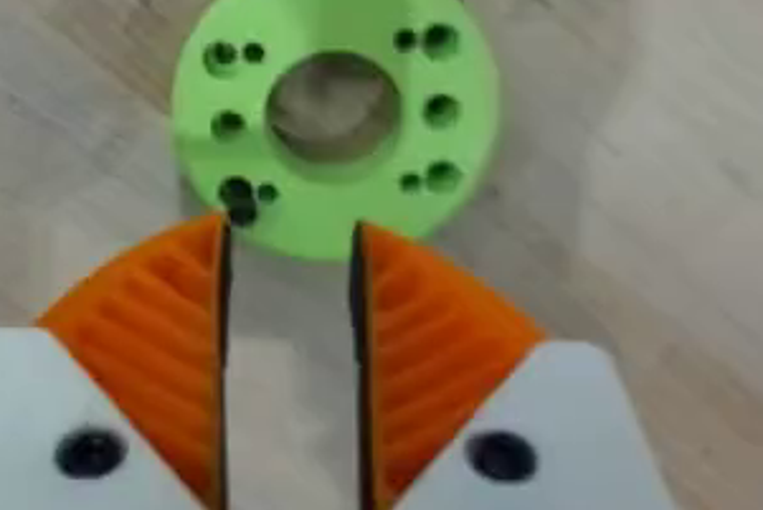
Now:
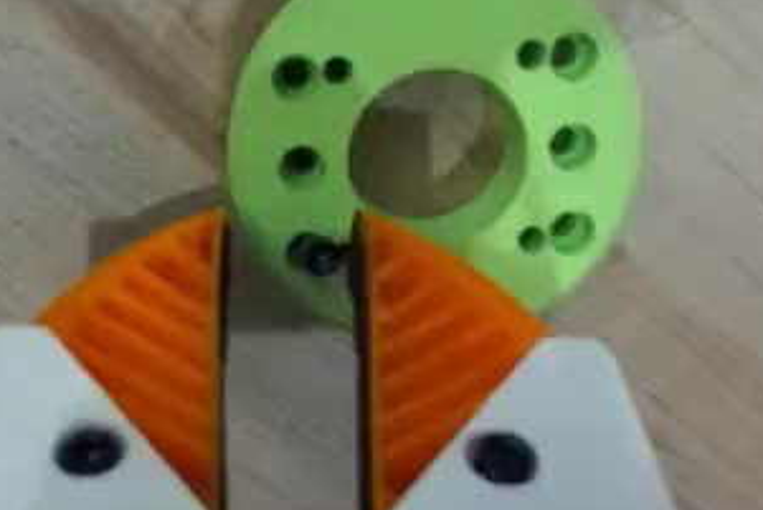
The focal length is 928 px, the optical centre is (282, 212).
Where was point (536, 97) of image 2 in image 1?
[410, 74]
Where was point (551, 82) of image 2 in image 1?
[423, 62]
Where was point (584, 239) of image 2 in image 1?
[453, 182]
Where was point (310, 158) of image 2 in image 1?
[235, 119]
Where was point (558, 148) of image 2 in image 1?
[431, 112]
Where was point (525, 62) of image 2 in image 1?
[402, 46]
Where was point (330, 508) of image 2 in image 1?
[268, 383]
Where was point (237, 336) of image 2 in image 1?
hidden
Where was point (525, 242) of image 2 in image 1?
[406, 185]
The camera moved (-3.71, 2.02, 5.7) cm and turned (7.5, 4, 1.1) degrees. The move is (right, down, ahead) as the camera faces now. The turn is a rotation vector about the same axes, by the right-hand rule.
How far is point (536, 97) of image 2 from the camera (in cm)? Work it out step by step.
In image 1: (410, 74)
Lens distortion: small
Without the rotation = (410, 74) rotated by (-7.5, -4, -1.1) degrees = (342, 195)
Disparity in x = 342 - 536 = -194 px
Pixels from centre = 342 - 282 = 60 px
Depth = (focal length * move right - pixels from centre * move ahead) / disparity = (928 * (-3.71) - 60 * 5.7) / (-194) = (-3442.88 - 342) / (-194) = -3784.88 / (-194) = 19.5 cm
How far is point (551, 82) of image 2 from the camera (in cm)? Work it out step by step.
In image 1: (423, 62)
Lens distortion: small
Without the rotation = (423, 62) rotated by (-7.5, -4, -1.1) degrees = (354, 183)
Disparity in x = 354 - 551 = -197 px
Pixels from centre = 354 - 282 = 72 px
Depth = (focal length * move right - pixels from centre * move ahead) / disparity = (928 * (-3.71) - 72 * 5.7) / (-197) = (-3442.88 - 410.4) / (-197) = -3853.28 / (-197) = 19.6 cm
